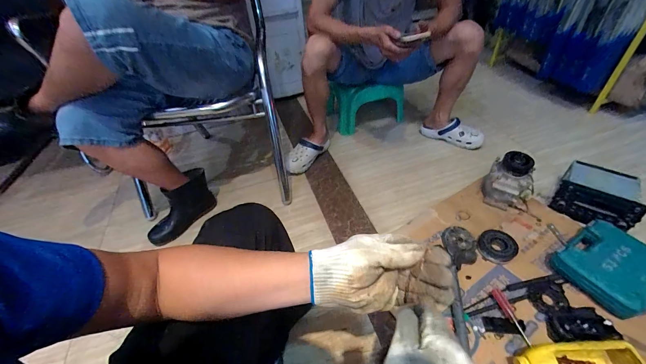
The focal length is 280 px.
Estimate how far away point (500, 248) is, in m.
0.841
